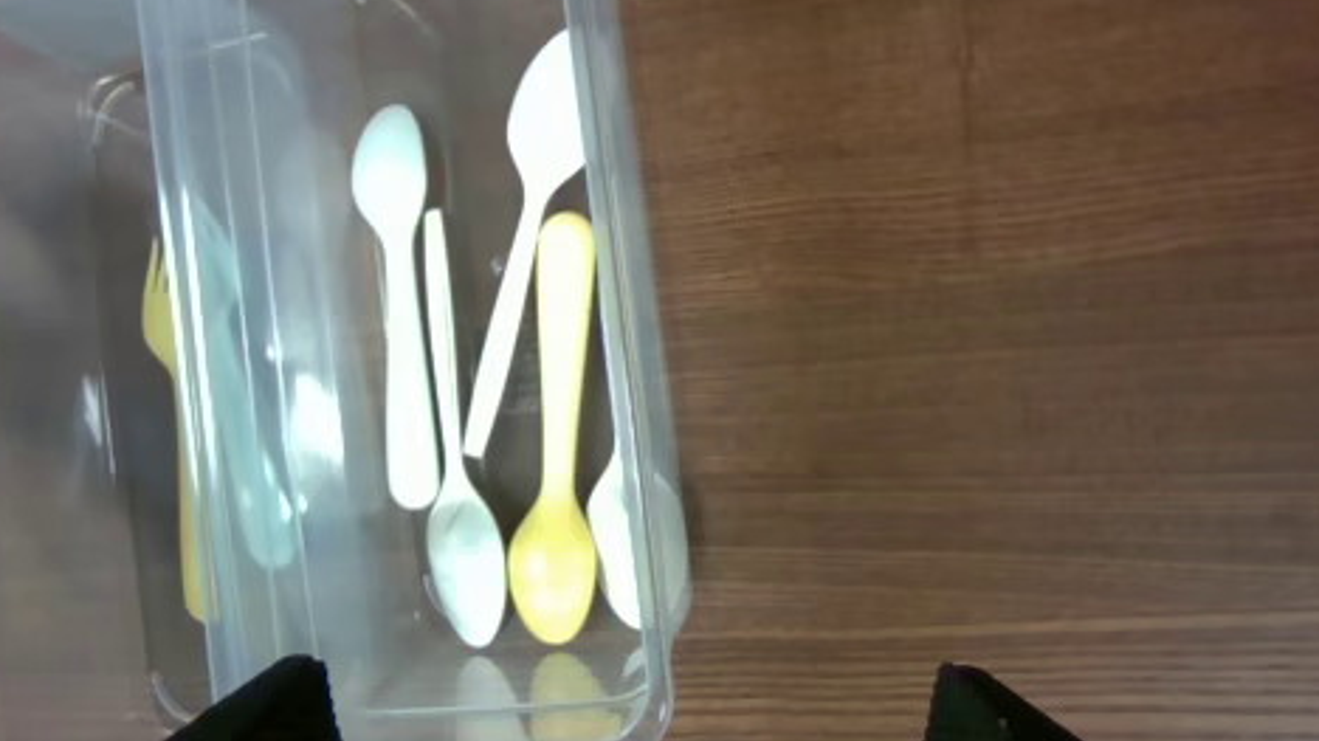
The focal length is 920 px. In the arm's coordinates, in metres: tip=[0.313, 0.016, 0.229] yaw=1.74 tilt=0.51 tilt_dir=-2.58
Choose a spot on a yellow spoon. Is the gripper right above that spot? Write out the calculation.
Yellow spoon: pixel (553, 567)
Where the gripper would land: (770, 489)
Offset right in the image ~ -0.078 m
Offset up in the image ~ -0.029 m
Image right, in the arm's axes = (cos(yaw), sin(yaw)) = (cos(1.74), sin(1.74)) = (-0.168, 0.986)
Image up, in the arm's axes = (-sin(yaw), cos(yaw)) = (-0.986, -0.168)
Move = offset right * image right + offset up * image up = -0.078 * (-0.168, 0.986) + (-0.029) * (-0.986, -0.168) = (0.042, -0.072) m
New position = tip + move = (0.313, 0.016) + (0.042, -0.072) = (0.355, -0.056) m
Distance to move = sqrt(0.042**2 + (-0.072)**2) = 0.083 m
Lined up (within 0.02 m)? 0.083 >= 0.02, so no
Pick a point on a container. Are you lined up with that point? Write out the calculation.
Container: pixel (119, 57)
Where the gripper would land: (770, 489)
Offset right in the image ~ -0.273 m
Offset up in the image ~ 0.176 m
Image right, in the arm's axes = (cos(yaw), sin(yaw)) = (cos(1.74), sin(1.74)) = (-0.168, 0.986)
Image up, in the arm's axes = (-sin(yaw), cos(yaw)) = (-0.986, -0.168)
Move = offset right * image right + offset up * image up = -0.273 * (-0.168, 0.986) + 0.176 * (-0.986, -0.168) = (-0.128, -0.299) m
New position = tip + move = (0.313, 0.016) + (-0.128, -0.299) = (0.185, -0.283) m
Distance to move = sqrt((-0.128)**2 + (-0.299)**2) = 0.325 m
Lined up (within 0.02 m)? 0.325 >= 0.02, so no
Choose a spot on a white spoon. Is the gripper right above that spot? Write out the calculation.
White spoon: pixel (390, 173)
Where the gripper would land: (770, 489)
Offset right in the image ~ -0.150 m
Offset up in the image ~ 0.122 m
Image right, in the arm's axes = (cos(yaw), sin(yaw)) = (cos(1.74), sin(1.74)) = (-0.168, 0.986)
Image up, in the arm's axes = (-sin(yaw), cos(yaw)) = (-0.986, -0.168)
Move = offset right * image right + offset up * image up = -0.150 * (-0.168, 0.986) + 0.122 * (-0.986, -0.168) = (-0.095, -0.168) m
New position = tip + move = (0.313, 0.016) + (-0.095, -0.168) = (0.218, -0.152) m
Distance to move = sqrt((-0.095)**2 + (-0.168)**2) = 0.193 m
Lined up (within 0.02 m)? 0.193 >= 0.02, so no
